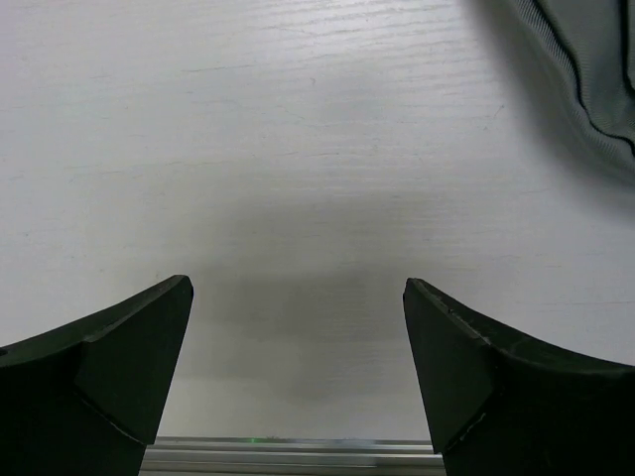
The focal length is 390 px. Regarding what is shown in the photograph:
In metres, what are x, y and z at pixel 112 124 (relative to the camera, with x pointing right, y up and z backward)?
(-0.095, 0.056, -0.186)

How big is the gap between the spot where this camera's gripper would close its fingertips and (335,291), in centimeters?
6.0

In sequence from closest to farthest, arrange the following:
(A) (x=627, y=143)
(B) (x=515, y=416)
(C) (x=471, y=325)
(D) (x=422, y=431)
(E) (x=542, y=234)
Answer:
(B) (x=515, y=416) < (C) (x=471, y=325) < (A) (x=627, y=143) < (E) (x=542, y=234) < (D) (x=422, y=431)

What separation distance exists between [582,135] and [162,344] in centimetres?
18.7

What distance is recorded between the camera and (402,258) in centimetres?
19.6

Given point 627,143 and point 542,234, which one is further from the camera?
point 542,234

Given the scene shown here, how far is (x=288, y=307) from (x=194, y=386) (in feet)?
0.270

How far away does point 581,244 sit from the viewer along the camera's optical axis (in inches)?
7.29

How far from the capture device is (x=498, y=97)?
0.166m

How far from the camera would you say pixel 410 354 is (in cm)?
21.5

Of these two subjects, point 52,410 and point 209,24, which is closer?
point 52,410

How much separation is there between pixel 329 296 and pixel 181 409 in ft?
0.412

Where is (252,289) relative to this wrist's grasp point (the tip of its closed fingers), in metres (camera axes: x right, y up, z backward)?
(-0.026, -0.009, -0.061)

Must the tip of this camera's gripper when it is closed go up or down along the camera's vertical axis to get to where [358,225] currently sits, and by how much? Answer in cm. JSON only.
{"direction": "up", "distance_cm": 2.5}

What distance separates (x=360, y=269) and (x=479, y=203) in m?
0.065

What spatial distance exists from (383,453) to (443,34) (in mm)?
233

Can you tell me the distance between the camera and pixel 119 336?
0.095m

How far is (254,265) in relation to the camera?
0.675 feet

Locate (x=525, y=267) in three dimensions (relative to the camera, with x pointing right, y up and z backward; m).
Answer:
(0.107, -0.013, -0.191)

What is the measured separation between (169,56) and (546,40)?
0.521 feet

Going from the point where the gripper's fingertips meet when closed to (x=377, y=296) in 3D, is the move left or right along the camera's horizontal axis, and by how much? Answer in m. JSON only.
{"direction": "right", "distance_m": 0.041}

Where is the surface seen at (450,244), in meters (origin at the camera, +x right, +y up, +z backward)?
(0.069, -0.001, -0.192)

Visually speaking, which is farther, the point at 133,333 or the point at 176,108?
the point at 176,108

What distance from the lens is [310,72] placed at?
171mm

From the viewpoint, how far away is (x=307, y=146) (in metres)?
0.182

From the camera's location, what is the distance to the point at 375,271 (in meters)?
0.200

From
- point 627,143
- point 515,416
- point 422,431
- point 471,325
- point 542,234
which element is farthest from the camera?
point 422,431
